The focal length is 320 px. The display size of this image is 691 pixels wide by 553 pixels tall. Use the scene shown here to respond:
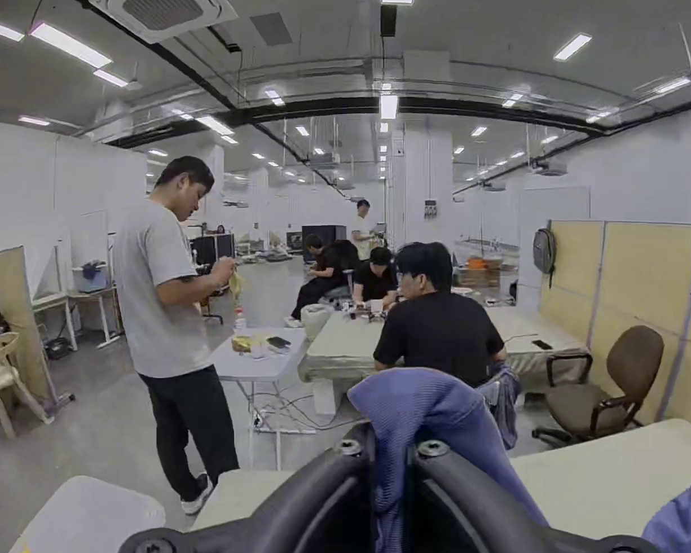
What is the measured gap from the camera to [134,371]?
294.0cm

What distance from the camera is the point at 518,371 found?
6.014ft

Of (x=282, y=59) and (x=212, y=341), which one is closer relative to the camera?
(x=212, y=341)

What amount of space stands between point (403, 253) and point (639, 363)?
1358 millimetres

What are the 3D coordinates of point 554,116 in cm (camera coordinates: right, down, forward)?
(425.5, -346.9, 522.3)

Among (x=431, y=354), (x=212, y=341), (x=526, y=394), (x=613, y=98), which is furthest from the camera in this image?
(x=613, y=98)

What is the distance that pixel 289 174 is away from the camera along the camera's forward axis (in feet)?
25.553

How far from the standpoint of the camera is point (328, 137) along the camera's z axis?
7482mm

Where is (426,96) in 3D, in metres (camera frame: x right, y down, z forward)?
(1.569, -3.790, 5.883)

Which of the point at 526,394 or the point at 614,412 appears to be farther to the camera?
the point at 526,394

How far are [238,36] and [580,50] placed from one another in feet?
22.886

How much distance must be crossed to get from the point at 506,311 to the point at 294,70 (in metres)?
6.296

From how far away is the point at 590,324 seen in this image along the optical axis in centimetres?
209.3

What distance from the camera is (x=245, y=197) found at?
780.9 cm

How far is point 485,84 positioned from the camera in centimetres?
603.2

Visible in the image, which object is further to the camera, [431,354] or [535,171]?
[535,171]

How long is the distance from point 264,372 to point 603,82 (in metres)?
9.055

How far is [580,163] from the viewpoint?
681.8cm

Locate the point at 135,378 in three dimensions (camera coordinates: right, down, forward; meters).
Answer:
(-2.185, 1.000, 2.763)

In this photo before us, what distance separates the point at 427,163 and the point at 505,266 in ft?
8.899

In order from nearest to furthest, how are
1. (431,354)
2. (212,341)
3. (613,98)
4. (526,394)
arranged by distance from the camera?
(431,354), (526,394), (212,341), (613,98)

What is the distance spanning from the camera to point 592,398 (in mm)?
1306

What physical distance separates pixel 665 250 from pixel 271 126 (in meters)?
7.858
